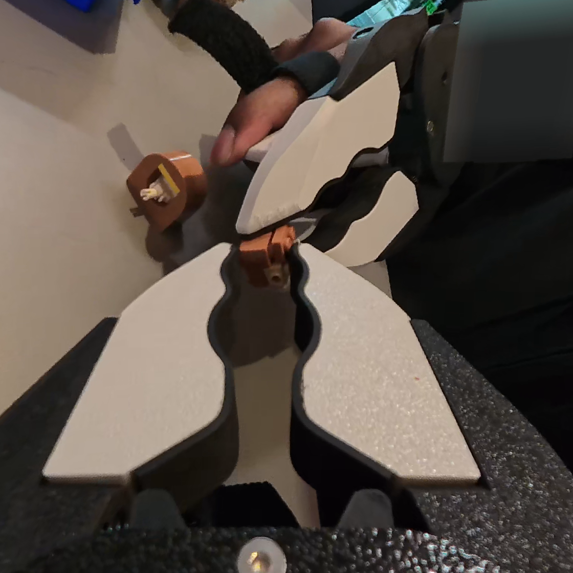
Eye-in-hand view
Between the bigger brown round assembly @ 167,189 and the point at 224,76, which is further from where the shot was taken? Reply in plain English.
Of the pair the point at 224,76 and the bigger brown round assembly @ 167,189, the one farther out is the point at 224,76.
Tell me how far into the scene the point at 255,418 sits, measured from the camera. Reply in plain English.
The point at 255,418 lies at roughly 19.8 cm from the camera.
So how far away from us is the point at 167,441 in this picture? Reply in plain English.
The camera is separated from the point at 167,441 by 6.6 cm.
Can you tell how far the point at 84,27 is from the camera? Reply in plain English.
Seen from the camera, the point at 84,27 lies at a depth of 23.0 cm.
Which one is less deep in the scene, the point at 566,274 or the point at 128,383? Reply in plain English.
In the comparison between the point at 566,274 and the point at 128,383, the closer to the camera is the point at 128,383.
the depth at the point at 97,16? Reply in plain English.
The point at 97,16 appears at a camera distance of 24.3 cm.
